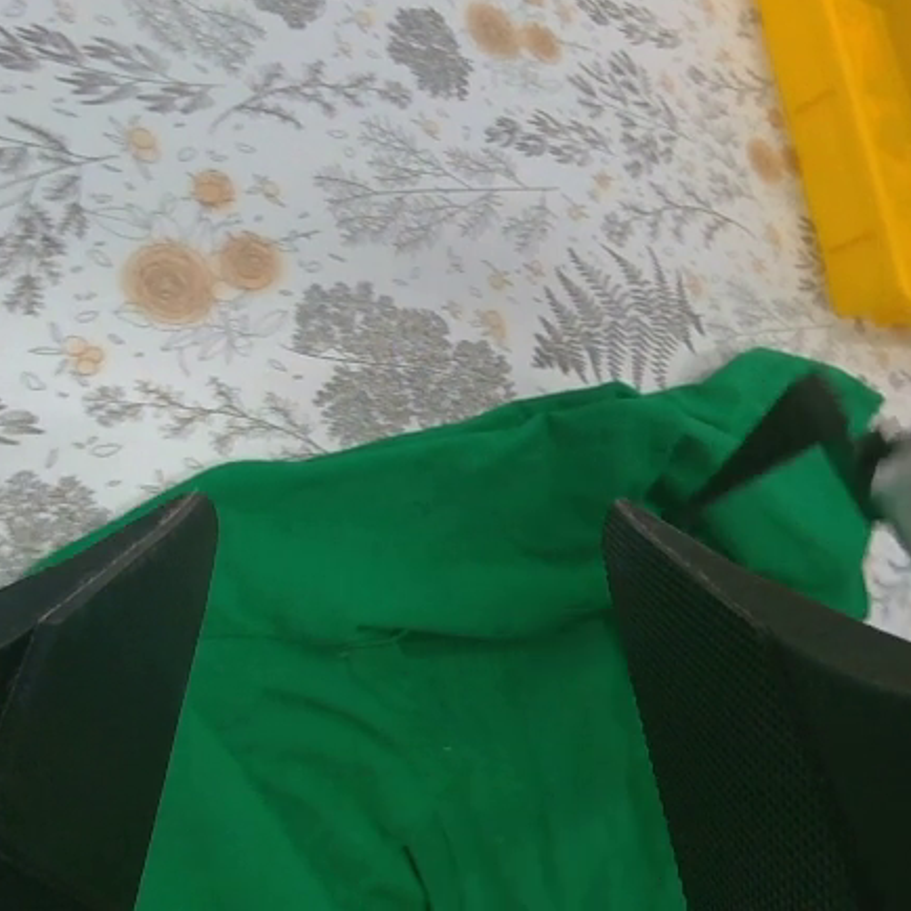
Prompt: Along the approach vector, what's the offset from the TCP to the cloth located at [410, 731]? (Unit: cm) Digits only.
Response: 4.4

